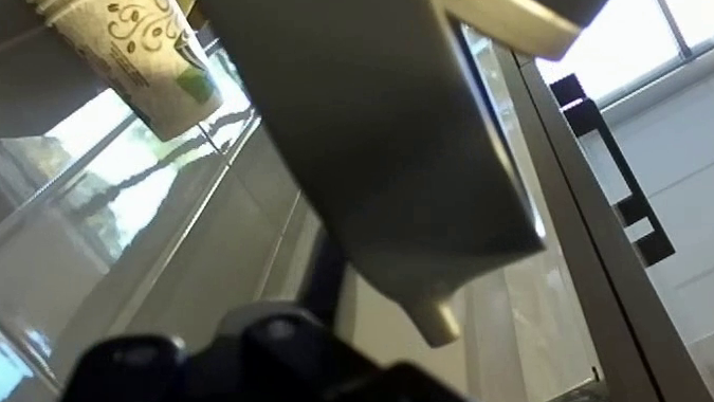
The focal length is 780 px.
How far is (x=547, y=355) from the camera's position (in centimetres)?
42.3

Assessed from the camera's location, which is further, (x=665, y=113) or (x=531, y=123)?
(x=665, y=113)

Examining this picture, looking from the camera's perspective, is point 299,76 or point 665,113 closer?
point 299,76

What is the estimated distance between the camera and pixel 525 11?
0.419 ft

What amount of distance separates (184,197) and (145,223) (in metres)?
0.09

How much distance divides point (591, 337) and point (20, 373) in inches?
13.23

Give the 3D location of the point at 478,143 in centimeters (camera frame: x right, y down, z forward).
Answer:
(1.9, -0.9, 11.8)

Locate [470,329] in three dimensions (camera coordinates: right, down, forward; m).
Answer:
(0.075, 0.084, 0.510)

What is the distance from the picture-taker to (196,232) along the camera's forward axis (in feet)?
2.49

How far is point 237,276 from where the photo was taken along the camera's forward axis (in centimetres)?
78.2

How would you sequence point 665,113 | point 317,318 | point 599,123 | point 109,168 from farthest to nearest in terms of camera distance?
point 665,113 → point 599,123 → point 109,168 → point 317,318

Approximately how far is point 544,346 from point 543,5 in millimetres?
333

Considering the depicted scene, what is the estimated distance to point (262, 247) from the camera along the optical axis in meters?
0.87

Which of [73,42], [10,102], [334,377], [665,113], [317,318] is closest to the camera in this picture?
[334,377]

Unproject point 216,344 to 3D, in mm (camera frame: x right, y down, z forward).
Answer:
(-21, 22, 122)

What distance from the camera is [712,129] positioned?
3.22 m

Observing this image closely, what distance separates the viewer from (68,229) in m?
0.60

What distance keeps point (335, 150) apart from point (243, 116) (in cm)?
91.5

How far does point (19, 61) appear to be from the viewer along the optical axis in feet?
2.14

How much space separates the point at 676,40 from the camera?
3762 mm

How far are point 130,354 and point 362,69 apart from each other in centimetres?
5.1
